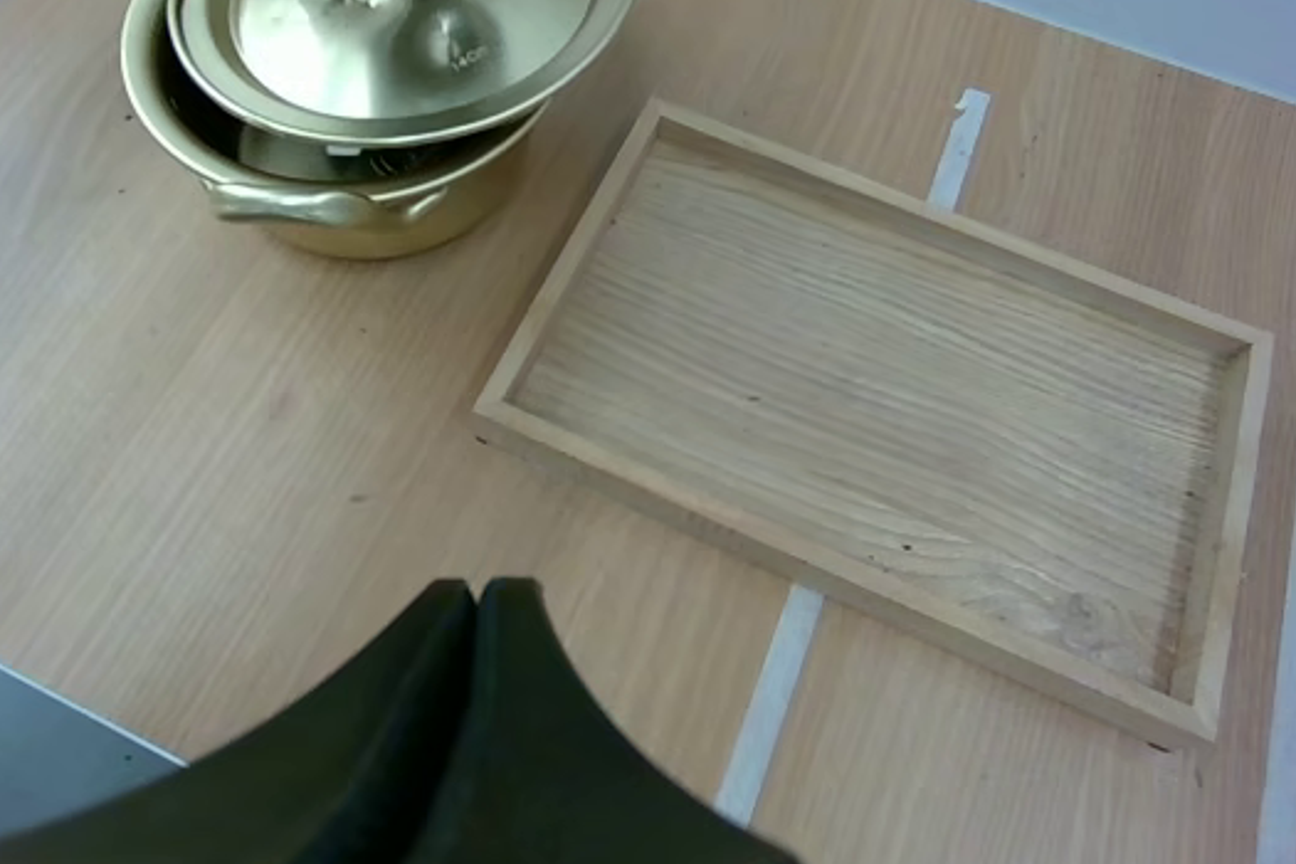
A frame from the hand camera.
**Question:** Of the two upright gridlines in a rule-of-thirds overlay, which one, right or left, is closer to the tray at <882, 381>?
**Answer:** right

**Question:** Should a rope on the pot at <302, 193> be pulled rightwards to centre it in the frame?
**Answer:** yes

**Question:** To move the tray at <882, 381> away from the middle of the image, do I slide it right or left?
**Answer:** right

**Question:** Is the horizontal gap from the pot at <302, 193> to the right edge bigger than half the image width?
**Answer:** yes

